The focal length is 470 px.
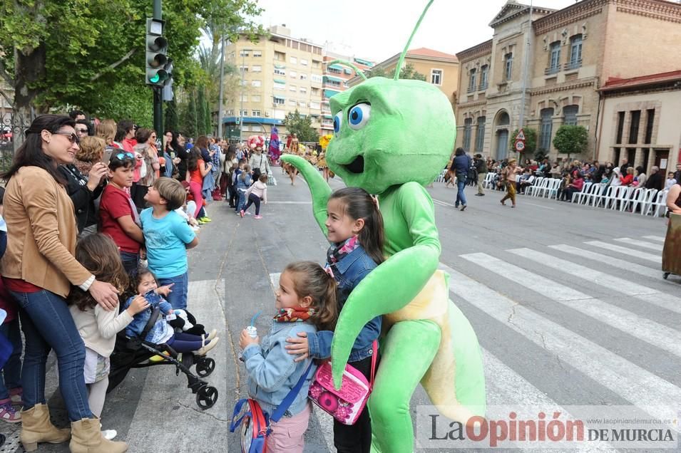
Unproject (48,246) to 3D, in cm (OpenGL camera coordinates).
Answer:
(-154, -11, -246)

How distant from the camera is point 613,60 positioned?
77.3 ft

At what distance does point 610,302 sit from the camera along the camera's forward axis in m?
5.53

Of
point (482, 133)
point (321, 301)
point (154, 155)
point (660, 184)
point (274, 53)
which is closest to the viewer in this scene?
point (321, 301)

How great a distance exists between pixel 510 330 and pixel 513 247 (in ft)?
13.2

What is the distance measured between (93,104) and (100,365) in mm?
15296

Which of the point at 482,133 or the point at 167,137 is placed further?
the point at 482,133

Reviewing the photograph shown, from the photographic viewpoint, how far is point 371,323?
2.12m

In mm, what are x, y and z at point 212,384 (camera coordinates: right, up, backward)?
(-957, -1178, -3480)

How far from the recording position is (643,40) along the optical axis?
23.9 metres

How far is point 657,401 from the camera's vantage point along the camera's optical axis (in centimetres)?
340

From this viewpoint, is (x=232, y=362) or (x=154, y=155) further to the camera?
(x=154, y=155)

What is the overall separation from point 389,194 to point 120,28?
13.5 metres

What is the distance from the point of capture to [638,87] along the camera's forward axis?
2091cm

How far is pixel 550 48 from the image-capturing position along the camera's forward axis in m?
27.2

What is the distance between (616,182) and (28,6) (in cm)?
1874

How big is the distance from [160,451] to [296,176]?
837 inches

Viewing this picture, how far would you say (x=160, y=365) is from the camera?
381 cm

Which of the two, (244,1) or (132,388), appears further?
(244,1)

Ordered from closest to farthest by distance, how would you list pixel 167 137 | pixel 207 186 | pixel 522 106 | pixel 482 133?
pixel 167 137
pixel 207 186
pixel 522 106
pixel 482 133

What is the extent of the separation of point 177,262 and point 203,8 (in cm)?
1482

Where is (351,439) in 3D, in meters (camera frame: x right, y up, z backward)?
(0.06, -1.08, -2.37)

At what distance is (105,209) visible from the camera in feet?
11.6
